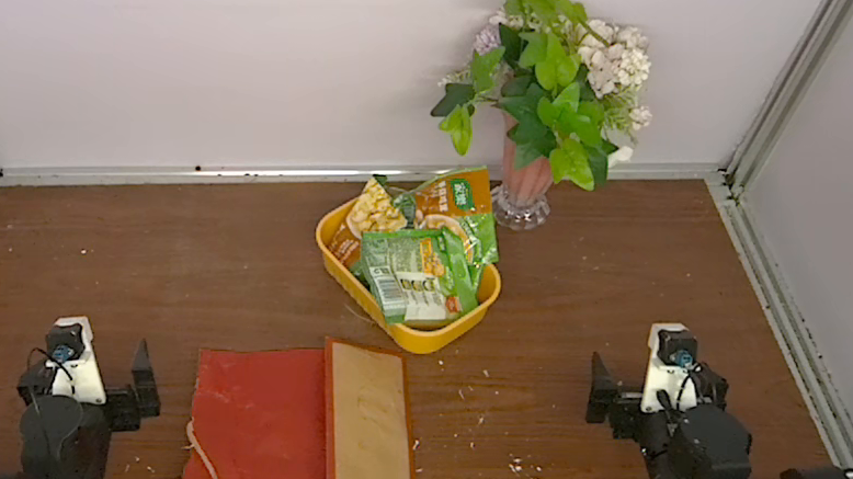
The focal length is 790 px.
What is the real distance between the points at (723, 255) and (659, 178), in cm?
17.0
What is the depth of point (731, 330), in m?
1.065
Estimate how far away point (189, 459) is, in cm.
91.1
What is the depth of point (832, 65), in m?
1.059
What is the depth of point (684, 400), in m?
0.796
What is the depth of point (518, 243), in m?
1.158
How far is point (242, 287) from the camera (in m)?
1.110
